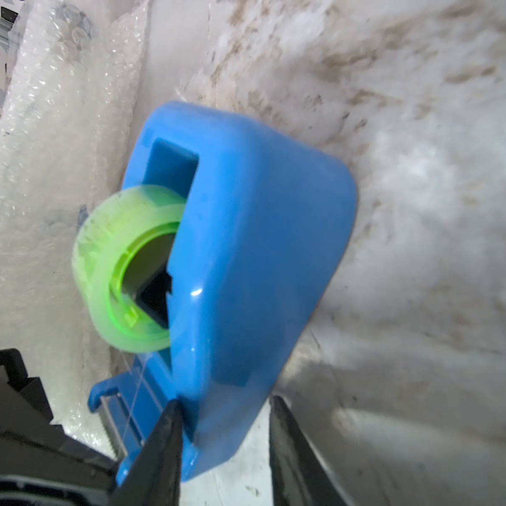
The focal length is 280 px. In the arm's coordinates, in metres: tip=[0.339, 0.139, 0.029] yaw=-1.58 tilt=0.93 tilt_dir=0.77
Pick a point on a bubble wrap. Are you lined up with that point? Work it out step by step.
Bubble wrap: at (61, 141)
Going straight down, the gripper lands at: (227, 413)
Offset right in the picture ≈ -0.120 m
Offset up in the picture ≈ 0.124 m
Picture right, in the arm's axes = (cos(yaw), sin(yaw)) = (cos(-1.58), sin(-1.58)) = (-0.009, -1.000)
Picture up, in the arm's axes = (-sin(yaw), cos(yaw)) = (1.000, -0.009)
Move = offset right × picture right + offset up × picture up = -0.120 × (-0.009, -1.000) + 0.124 × (1.000, -0.009) = (0.125, 0.119) m
New position = tip + move = (0.339, 0.139) + (0.125, 0.119) = (0.464, 0.258) m
Length of the move = √(0.125² + 0.119²) = 0.173 m
Lined up (within 0.02 m)? 0.173 ≥ 0.02, so no
